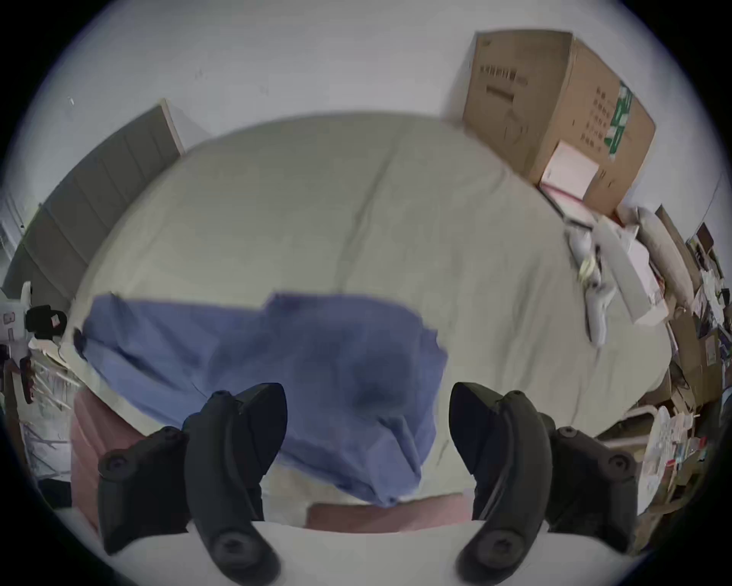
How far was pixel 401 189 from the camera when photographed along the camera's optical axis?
0.376 metres

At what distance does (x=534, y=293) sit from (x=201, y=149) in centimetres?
130.4

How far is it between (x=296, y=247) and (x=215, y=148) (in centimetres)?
82.4

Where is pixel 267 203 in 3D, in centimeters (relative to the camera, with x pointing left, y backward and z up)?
(18.6, -36.0, 16.9)

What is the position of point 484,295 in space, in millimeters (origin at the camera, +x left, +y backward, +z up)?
(-155, -257, -3)

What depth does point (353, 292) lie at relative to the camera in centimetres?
25.8

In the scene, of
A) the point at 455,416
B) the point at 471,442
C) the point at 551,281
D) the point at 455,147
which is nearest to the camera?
the point at 471,442

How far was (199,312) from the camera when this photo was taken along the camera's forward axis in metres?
0.238

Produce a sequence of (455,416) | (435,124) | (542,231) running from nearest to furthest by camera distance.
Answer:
(455,416) → (542,231) → (435,124)

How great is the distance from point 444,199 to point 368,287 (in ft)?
0.807

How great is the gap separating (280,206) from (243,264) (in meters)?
0.135

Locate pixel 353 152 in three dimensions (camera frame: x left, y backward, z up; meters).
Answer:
(0.032, -0.474, 0.356)

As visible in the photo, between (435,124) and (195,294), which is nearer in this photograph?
(195,294)

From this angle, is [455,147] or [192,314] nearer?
[192,314]

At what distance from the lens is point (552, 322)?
0.770 ft

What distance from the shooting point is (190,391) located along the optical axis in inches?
6.93

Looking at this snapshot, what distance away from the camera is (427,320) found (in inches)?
9.38

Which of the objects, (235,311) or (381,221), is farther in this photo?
(381,221)

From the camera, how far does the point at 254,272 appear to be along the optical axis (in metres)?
0.276

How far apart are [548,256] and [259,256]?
0.492 metres

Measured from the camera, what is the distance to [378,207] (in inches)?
13.53

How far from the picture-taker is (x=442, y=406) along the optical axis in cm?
18.9

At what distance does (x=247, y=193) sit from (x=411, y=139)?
494 mm
